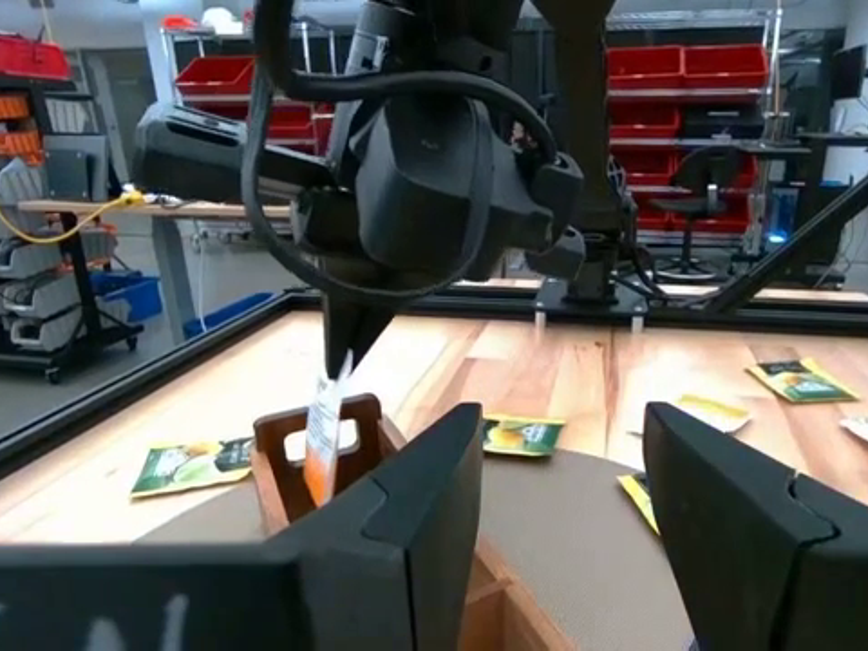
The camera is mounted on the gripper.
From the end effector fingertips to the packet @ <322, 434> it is 19.8 cm.
